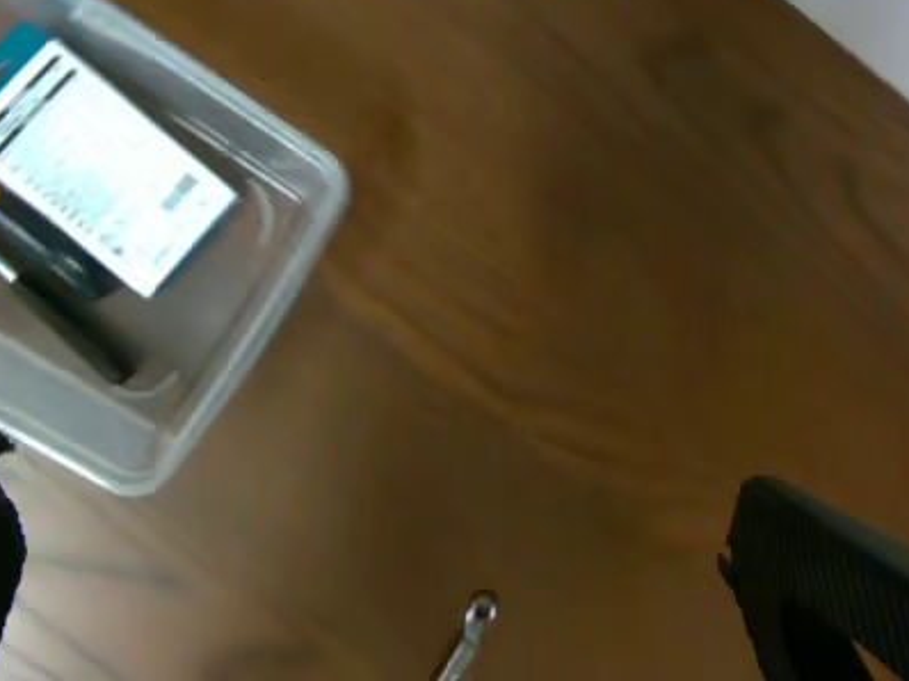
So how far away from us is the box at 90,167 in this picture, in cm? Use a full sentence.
The box at 90,167 lies at roughly 40.2 cm from the camera.
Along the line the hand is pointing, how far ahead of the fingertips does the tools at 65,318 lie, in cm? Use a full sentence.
For the fingertips to be even with the tools at 65,318, the arm must advance 28.9 cm.
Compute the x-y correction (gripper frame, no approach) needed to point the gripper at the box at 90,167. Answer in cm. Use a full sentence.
The in-plane displacement from the gripper axis to the box at 90,167 amounts to 15.3 cm to the left and 4.7 cm down.
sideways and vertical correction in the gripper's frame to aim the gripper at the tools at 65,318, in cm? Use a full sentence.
The sideways and vertical offset from the gripper's axis to the tools at 65,318 is 17.0 cm to the left and 12.6 cm down.
